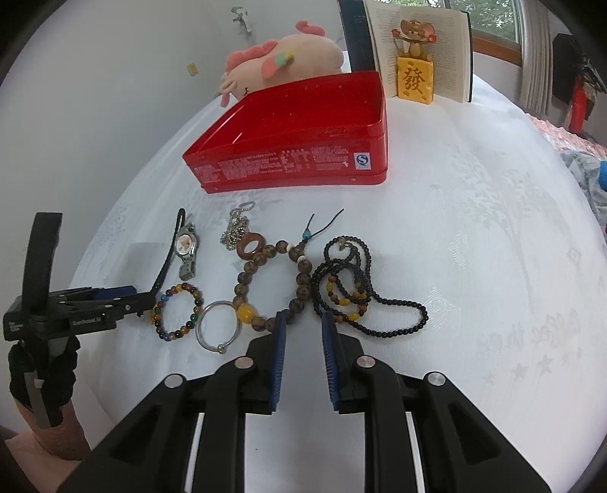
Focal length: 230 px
[request] is pixel [419, 270] closer than 14 inches to the camera
Write 1 for yes and 0 for no.
[reply] 1
[request] is pixel [240, 90] closer than 30 inches to the camera
Write 1 for yes and 0 for no.
[reply] 1
[request] is pixel [214, 306] closer than 13 inches to the camera
Write 1 for yes and 0 for no.
[reply] 1
[request] is pixel [474, 264] closer than 3 inches to the camera
Write 1 for yes and 0 for no.
[reply] 0
[request] is pixel [152, 213] closer than 30 inches to the camera
Write 1 for yes and 0 for no.
[reply] 1
[request] is pixel [181, 211] closer than 5 inches to the camera
Write 1 for yes and 0 for no.
[reply] 0
[request] Can you estimate how far pixel [214, 306] is from pixel [240, 90], in inches?
[reply] Roughly 18.8 inches.
[request] camera to pixel [144, 270] distance pls
Measure in inches.
[reply] Roughly 10.2 inches.
